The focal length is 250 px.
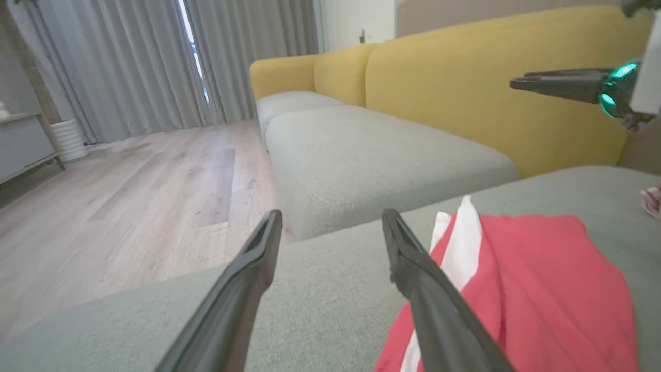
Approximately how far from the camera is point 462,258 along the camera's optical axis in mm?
250

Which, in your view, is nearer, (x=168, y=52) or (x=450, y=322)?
(x=450, y=322)

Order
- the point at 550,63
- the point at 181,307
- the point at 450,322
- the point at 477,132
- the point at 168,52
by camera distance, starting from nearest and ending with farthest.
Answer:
the point at 450,322 → the point at 181,307 → the point at 550,63 → the point at 477,132 → the point at 168,52

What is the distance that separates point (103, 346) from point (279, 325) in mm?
175

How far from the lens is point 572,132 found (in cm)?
57.7

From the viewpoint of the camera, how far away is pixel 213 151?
2.124 meters

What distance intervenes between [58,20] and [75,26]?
5.94 inches

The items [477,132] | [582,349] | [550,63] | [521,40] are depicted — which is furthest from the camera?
[477,132]

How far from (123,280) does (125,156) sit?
6.188ft

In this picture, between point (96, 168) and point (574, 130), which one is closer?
point (574, 130)

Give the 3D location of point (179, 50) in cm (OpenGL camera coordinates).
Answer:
(-169.7, 165.0, -277.3)

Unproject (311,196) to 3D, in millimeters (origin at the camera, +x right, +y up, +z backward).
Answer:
(-43, 3, -568)

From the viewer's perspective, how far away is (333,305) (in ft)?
0.797

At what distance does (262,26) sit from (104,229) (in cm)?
279.7

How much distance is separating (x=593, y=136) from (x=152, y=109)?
12.177 feet

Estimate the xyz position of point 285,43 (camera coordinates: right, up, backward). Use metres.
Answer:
(-0.548, 1.882, -3.046)

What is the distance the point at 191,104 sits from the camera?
3.019 metres

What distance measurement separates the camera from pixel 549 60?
1.843ft

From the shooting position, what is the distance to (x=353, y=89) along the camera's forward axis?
5.256 feet

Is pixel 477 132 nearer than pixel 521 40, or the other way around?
pixel 521 40

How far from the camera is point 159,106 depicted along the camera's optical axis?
293.3 cm

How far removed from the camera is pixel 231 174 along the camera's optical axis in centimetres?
159.3

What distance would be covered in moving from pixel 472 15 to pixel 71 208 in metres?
2.270
